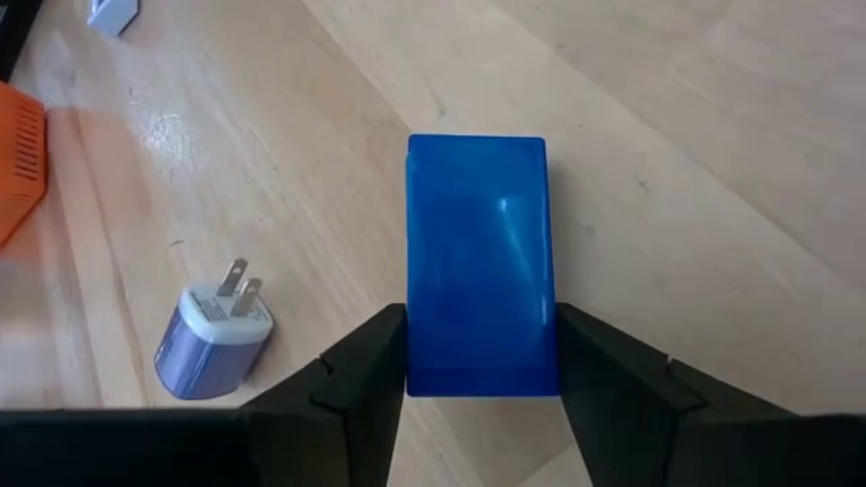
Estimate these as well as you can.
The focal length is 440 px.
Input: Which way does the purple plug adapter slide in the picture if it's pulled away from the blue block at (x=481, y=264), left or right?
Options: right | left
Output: left
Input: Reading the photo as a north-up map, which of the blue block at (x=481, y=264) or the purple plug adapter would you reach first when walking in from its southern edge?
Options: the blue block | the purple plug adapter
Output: the purple plug adapter
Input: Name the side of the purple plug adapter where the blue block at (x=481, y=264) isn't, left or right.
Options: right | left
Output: left
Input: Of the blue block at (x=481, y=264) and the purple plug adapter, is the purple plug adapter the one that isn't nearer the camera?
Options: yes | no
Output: yes
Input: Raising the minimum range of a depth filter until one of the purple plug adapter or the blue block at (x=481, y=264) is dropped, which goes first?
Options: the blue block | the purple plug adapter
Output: the blue block
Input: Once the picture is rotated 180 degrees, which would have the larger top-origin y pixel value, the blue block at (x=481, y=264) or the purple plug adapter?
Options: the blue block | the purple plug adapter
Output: the blue block
